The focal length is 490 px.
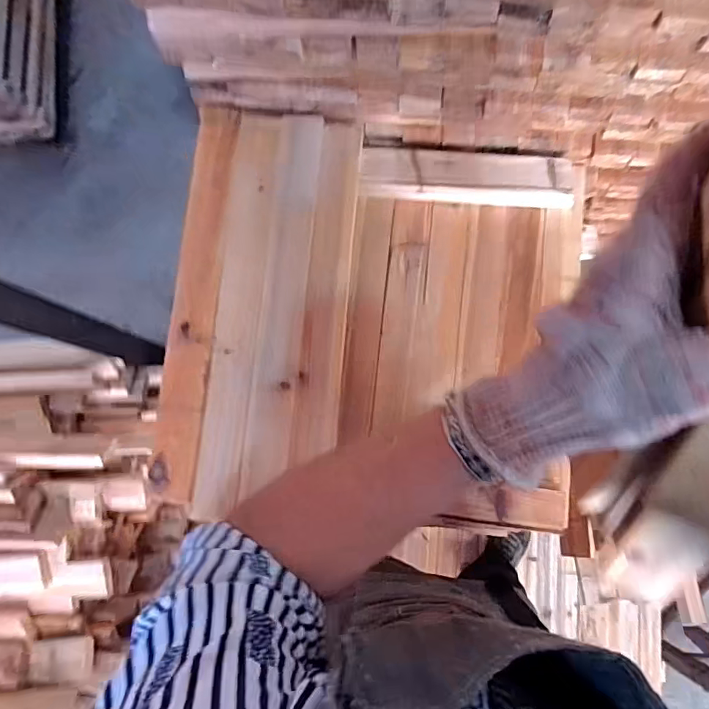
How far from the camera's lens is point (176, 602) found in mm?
238

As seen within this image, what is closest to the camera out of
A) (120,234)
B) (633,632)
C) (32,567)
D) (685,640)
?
(32,567)

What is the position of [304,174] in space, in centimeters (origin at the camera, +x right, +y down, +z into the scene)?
(-5.7, -22.5, 65.3)

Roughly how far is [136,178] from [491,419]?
7.784 ft

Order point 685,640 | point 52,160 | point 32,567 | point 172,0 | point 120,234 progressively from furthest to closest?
point 120,234, point 52,160, point 685,640, point 32,567, point 172,0

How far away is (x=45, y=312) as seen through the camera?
653 millimetres

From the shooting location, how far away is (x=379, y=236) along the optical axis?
2.263 ft

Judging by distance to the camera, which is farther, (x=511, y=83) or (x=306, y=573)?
(x=511, y=83)

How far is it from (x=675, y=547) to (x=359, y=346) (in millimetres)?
435

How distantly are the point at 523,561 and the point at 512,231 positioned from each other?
3.020 feet

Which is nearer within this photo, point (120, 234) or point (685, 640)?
point (685, 640)

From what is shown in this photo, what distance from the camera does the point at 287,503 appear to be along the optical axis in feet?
0.861

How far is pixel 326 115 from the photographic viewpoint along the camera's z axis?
2.190 ft

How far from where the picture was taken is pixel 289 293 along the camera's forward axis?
1.999 ft

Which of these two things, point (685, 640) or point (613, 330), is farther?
point (685, 640)

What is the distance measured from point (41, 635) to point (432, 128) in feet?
3.058

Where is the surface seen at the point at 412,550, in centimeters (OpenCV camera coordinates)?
(15.7, 51.4, 122.8)

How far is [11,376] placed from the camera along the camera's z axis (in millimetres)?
846

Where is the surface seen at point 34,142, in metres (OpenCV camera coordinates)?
(-1.135, -0.751, 1.977)

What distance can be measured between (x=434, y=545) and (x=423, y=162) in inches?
37.69

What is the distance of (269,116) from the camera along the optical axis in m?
0.671

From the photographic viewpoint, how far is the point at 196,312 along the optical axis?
61.2 centimetres

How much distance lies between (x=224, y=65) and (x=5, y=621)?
815 millimetres
